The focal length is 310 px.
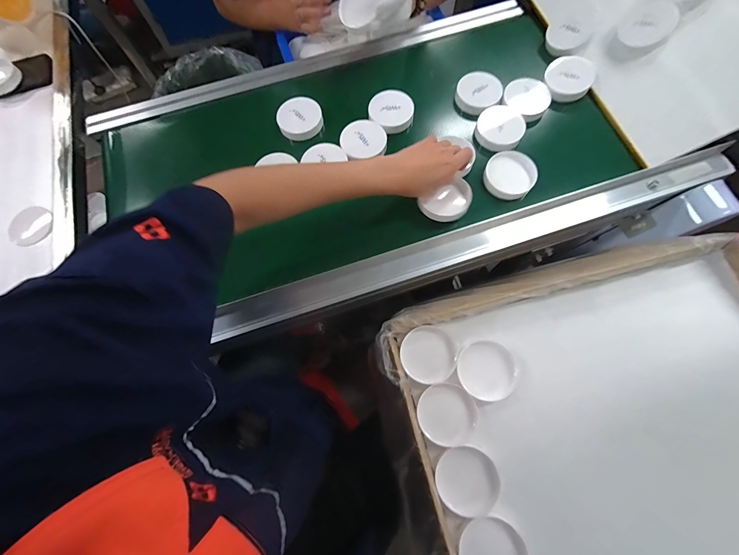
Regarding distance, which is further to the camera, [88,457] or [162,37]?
[162,37]

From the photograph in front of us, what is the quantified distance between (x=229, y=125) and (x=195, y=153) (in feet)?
0.323

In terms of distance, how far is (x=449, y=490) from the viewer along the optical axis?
410mm

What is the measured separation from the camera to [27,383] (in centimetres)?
16.6

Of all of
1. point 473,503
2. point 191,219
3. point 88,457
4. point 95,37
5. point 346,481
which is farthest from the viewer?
point 95,37

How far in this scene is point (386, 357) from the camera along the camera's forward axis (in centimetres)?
42.6

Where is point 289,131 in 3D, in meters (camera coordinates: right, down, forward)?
(-0.141, -0.257, 0.547)

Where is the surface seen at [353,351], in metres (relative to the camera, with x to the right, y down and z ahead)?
(-0.054, 0.253, 1.064)

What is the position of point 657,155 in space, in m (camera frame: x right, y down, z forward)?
(0.454, -0.192, 0.490)

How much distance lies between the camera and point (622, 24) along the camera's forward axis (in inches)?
20.73

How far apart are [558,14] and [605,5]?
7.0cm

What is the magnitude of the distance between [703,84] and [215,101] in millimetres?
816

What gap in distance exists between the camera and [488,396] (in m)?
0.412

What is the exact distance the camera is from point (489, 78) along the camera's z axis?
1.794 ft

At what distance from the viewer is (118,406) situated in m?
0.206

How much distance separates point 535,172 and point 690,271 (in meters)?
0.238

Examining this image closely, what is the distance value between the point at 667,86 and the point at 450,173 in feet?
1.293

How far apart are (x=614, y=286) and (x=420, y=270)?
0.262 m

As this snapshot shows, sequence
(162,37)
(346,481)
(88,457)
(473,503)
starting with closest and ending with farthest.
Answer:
(88,457), (473,503), (346,481), (162,37)

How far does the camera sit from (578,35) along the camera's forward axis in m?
0.556

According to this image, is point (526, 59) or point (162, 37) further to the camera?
point (162, 37)

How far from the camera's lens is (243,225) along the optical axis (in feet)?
1.147

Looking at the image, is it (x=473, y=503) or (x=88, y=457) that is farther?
(x=473, y=503)
